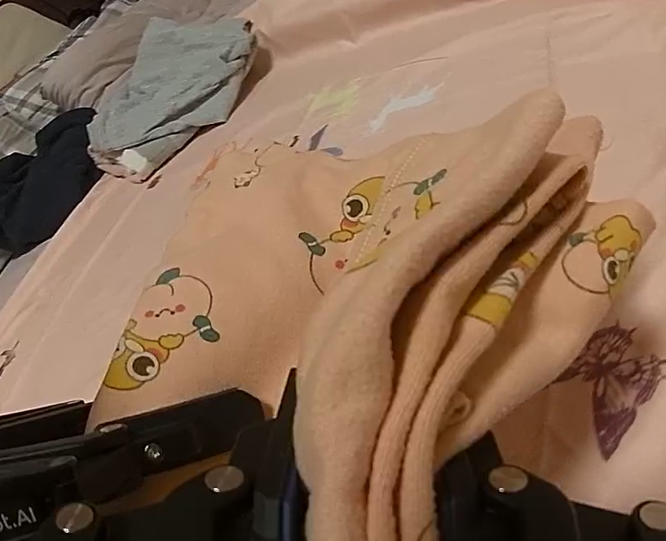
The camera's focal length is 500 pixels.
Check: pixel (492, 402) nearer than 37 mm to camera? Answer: No
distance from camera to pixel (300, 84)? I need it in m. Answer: 0.570
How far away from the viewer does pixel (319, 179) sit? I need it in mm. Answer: 192
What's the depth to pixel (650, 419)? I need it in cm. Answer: 15.1
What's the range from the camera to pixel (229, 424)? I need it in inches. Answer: 5.7
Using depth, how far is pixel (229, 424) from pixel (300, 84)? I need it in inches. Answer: 19.8
